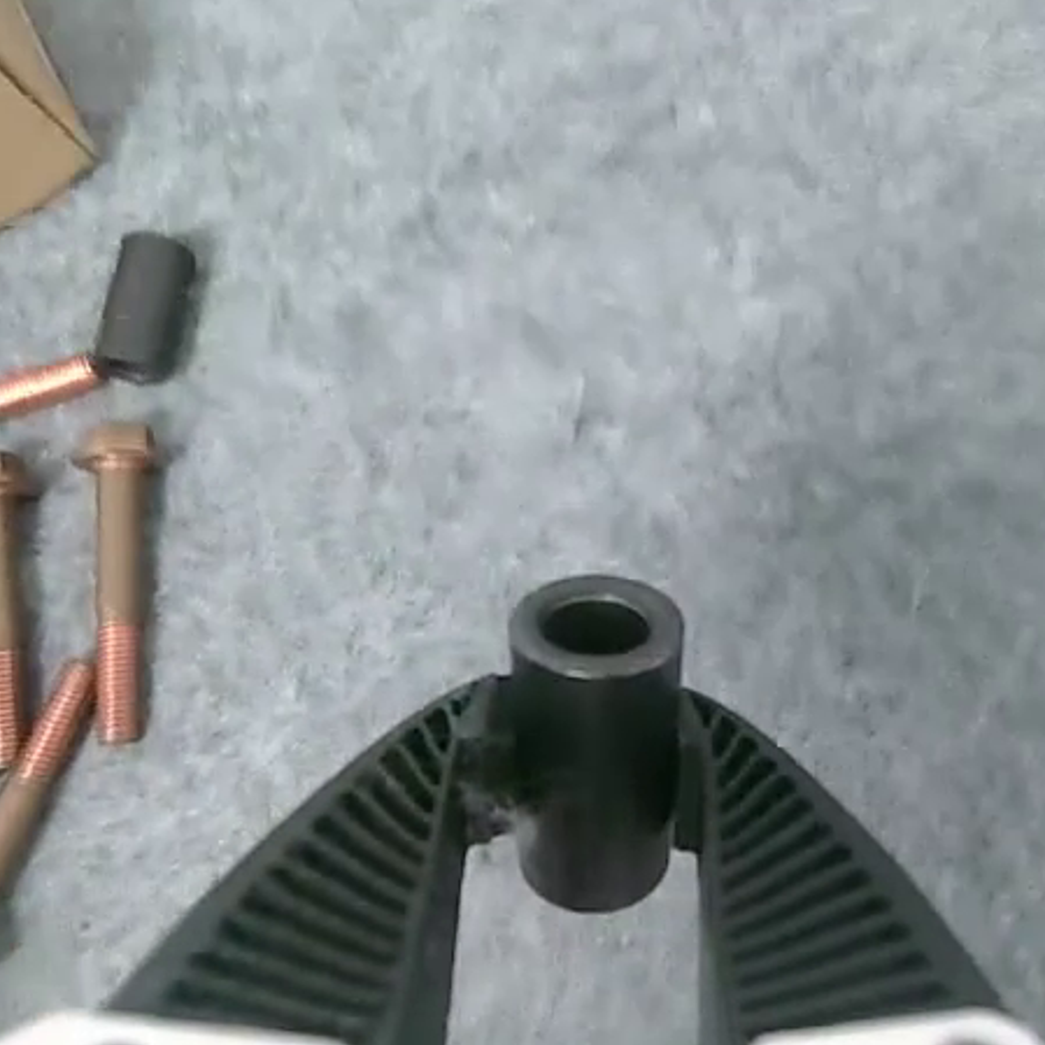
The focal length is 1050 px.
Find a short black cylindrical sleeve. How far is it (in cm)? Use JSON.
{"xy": [594, 778], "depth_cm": 11.0}
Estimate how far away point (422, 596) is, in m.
0.244
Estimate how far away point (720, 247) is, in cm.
25.8
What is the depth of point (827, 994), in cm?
8.2
